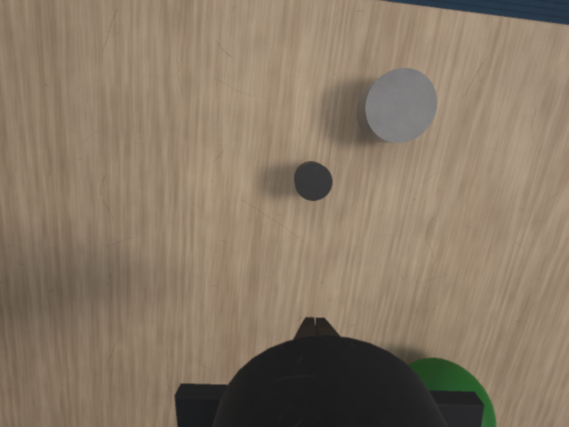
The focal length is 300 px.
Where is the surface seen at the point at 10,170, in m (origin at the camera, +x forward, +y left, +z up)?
(0.221, 0.201, 0.032)

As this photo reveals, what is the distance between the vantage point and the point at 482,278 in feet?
0.771

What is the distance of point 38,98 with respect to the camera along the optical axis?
20.9 cm

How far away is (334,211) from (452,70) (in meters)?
0.122

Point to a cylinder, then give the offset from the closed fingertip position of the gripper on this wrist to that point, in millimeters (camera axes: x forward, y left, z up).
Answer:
(396, 106), offset (36, -53, 119)

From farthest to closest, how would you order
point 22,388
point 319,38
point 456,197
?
point 22,388 > point 456,197 > point 319,38

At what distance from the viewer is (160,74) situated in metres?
0.205

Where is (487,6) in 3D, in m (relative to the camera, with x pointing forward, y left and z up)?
(0.959, -0.646, 0.657)

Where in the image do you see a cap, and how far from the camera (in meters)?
(313, 181), 0.195 meters

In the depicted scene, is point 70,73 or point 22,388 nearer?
point 70,73

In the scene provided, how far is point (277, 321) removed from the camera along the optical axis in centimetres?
24.6

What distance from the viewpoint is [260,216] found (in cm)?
22.6

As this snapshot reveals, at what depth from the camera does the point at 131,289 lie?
241 mm

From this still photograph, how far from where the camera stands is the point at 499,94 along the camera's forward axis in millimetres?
205

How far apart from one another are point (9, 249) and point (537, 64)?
0.404 m

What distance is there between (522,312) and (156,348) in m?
0.299

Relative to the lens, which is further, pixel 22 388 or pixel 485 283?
pixel 22 388

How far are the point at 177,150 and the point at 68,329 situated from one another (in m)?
0.177

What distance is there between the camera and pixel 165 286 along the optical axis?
0.787 feet
